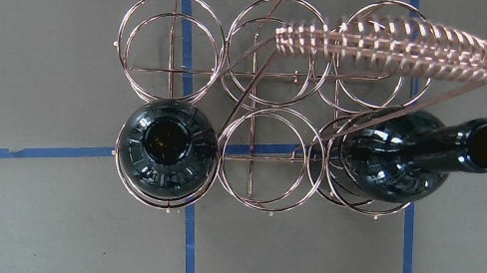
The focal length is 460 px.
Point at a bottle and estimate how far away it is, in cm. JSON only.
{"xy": [398, 159], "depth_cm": 31.3}
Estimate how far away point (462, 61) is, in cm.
17.0
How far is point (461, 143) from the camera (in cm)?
24.6
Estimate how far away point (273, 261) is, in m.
0.501
